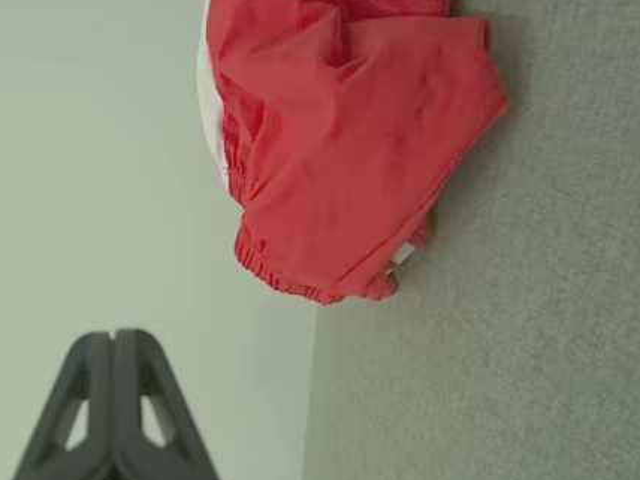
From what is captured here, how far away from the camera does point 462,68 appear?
0.786 ft

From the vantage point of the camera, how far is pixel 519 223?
0.754ft

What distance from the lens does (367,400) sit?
1.089ft

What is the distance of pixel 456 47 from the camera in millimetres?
240

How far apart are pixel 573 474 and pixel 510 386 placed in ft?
0.099

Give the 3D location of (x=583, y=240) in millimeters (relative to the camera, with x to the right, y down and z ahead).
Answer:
(62, 0, 209)

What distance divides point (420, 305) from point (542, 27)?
0.103m

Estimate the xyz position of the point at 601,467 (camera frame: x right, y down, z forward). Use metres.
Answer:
(0.068, 0.057, 0.210)

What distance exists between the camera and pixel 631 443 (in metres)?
0.201

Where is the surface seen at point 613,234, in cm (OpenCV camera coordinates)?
(6.5, -0.1, 20.0)

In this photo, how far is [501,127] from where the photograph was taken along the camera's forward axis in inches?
9.25

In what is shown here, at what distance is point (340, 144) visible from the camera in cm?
26.1

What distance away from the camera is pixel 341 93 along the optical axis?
0.820 feet

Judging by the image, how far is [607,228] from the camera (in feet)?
0.661

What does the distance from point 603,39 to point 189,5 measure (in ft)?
1.312
